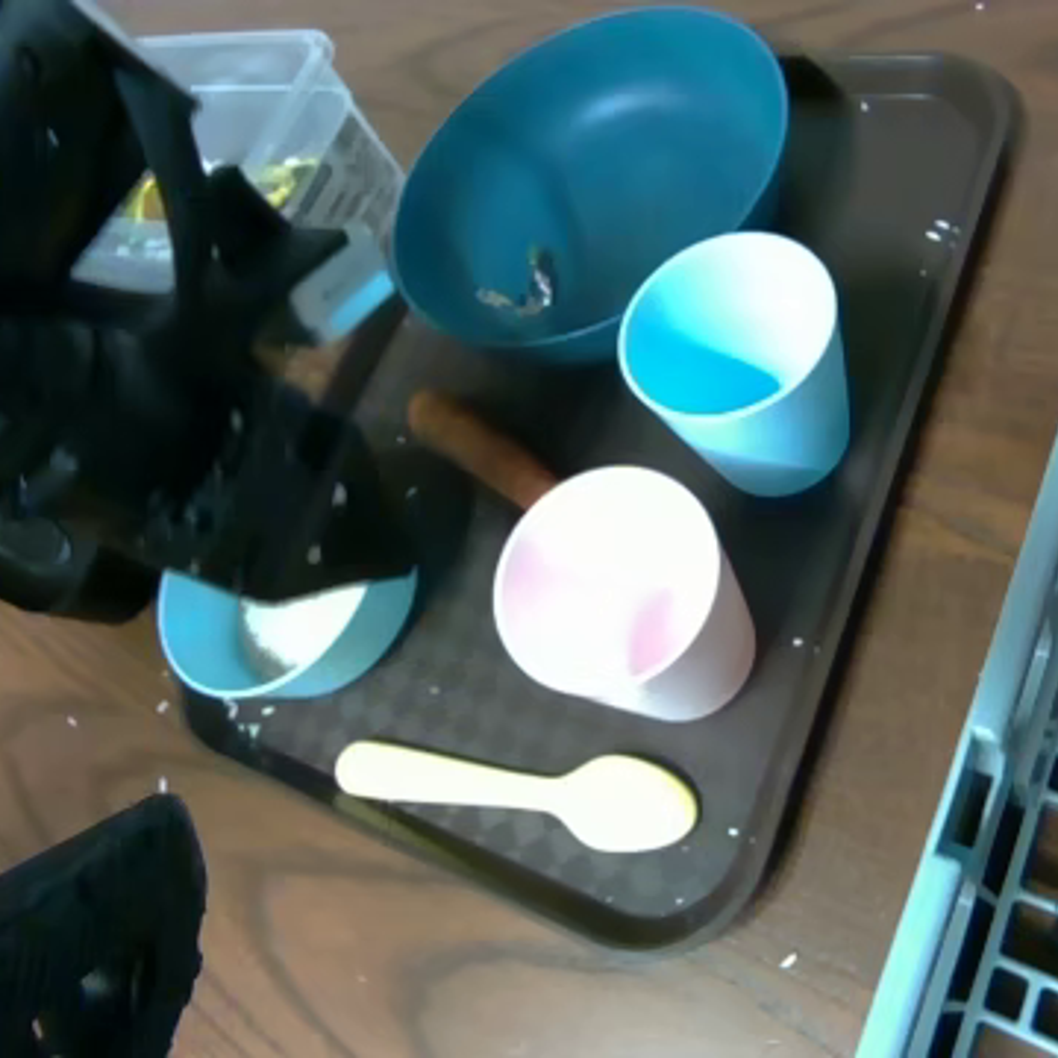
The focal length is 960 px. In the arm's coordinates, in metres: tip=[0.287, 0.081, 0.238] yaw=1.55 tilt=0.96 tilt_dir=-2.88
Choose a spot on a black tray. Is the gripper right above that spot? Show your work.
Black tray: pixel (900, 116)
Spot straight below the gripper: (891, 955)
Gap right in the image ≈ 0.031 m
Gap up in the image ≈ 0.361 m
Image right, in the arm's axes = (cos(yaw), sin(yaw)) = (cos(1.55), sin(1.55)) = (0.021, 1.000)
Image up, in the arm's axes = (-sin(yaw), cos(yaw)) = (-1.000, 0.021)
Move = gap right × image right + gap up × image up = 0.031 × (0.021, 1.000) + 0.361 × (-1.000, 0.021) = (-0.360, 0.039) m
Target = tip + move = (0.287, 0.081) + (-0.360, 0.039) = (-0.073, 0.120) m
Length of the move = √((-0.360)² + 0.039²) = 0.362 m
Lined up (within 0.02 m)? 0.362 ≥ 0.02, so no
